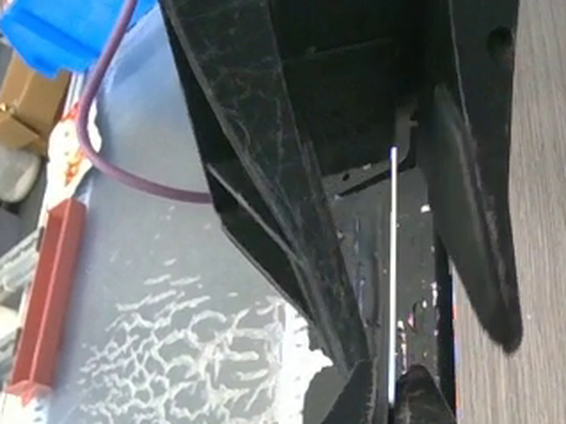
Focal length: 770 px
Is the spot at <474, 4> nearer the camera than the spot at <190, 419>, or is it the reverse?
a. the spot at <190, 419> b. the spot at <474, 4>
b
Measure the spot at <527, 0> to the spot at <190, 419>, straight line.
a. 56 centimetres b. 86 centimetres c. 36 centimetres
c
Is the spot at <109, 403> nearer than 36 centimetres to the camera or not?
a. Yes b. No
b
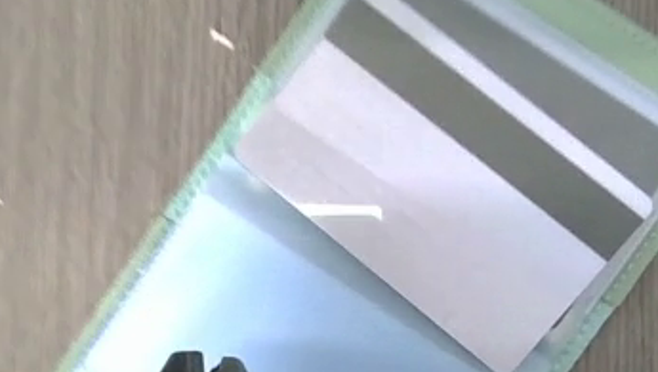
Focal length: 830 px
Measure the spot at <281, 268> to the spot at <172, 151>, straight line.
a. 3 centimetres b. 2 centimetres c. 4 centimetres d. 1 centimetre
c
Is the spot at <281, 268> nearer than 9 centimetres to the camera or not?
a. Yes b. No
b
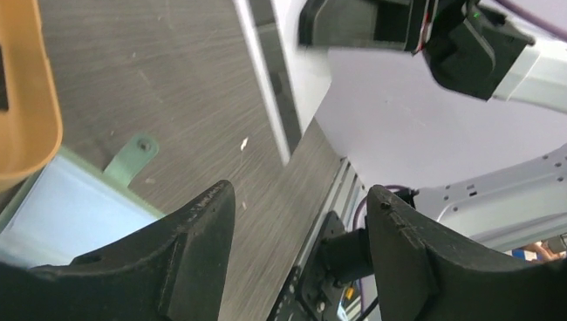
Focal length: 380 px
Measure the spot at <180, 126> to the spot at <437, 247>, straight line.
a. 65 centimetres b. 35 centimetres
b
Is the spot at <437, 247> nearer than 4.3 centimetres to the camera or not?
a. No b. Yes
a
